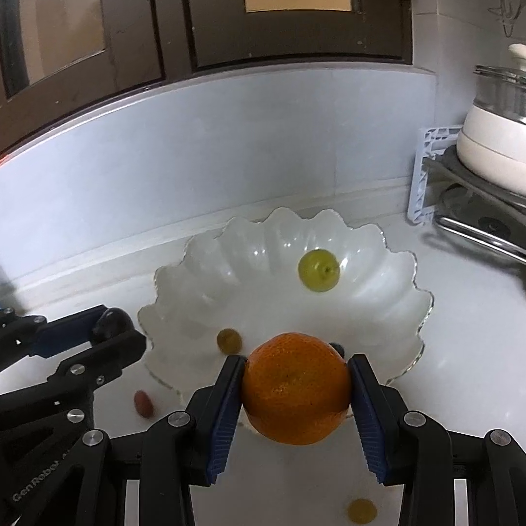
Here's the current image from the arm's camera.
(1) From which side should air be blown at the steel pot at (512, 137) to move it toward the photo's middle, right or left?
Solution: right
(2) For a person standing where the camera is and facing the same way, which hand, left or right, is farther from the steel pot at (512, 137)?
Solution: left
